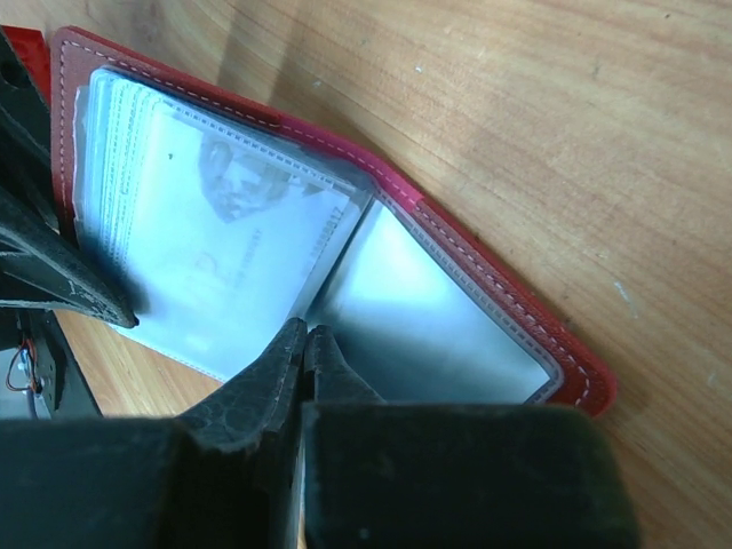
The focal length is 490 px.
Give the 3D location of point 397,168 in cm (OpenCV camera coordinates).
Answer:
(0.8, -2.6, 12.4)

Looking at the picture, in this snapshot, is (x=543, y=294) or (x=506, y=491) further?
(x=543, y=294)

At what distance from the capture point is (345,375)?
3.91 inches

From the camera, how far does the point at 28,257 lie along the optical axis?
150 mm

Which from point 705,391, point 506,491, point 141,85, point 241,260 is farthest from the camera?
point 241,260

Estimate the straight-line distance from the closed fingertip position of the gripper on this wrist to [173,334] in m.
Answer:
0.05

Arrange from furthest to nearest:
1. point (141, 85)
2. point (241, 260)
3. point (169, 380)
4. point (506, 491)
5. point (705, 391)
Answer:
1. point (169, 380)
2. point (241, 260)
3. point (141, 85)
4. point (705, 391)
5. point (506, 491)

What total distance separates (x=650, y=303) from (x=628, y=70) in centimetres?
4.1

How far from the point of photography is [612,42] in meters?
0.09

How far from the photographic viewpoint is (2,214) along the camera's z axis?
132 millimetres

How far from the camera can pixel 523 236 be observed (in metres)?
0.10

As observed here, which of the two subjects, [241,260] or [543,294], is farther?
[241,260]

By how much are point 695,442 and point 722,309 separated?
2.4 cm

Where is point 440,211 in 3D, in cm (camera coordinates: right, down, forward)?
(1.7, -1.5, 11.6)

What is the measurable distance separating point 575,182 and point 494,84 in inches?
1.04

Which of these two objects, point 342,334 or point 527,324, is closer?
point 527,324

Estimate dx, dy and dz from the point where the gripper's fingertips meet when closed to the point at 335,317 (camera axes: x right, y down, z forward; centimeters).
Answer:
(0.9, -0.5, -0.9)

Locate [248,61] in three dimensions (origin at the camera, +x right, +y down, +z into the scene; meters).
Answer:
(-0.039, -0.070, 0.157)

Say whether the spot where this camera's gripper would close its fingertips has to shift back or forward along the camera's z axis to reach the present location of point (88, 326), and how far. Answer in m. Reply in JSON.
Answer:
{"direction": "forward", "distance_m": 0.182}

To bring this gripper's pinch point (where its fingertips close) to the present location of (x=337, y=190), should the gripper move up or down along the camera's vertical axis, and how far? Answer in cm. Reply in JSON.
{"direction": "up", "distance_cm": 3.7}

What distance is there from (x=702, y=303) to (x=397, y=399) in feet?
0.24

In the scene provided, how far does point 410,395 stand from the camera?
0.417ft

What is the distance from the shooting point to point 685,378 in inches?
3.52

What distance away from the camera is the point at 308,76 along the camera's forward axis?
5.51 inches

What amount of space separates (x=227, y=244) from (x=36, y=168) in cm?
7.1

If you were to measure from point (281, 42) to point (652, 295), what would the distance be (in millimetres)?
119

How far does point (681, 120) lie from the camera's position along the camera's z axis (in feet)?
0.27
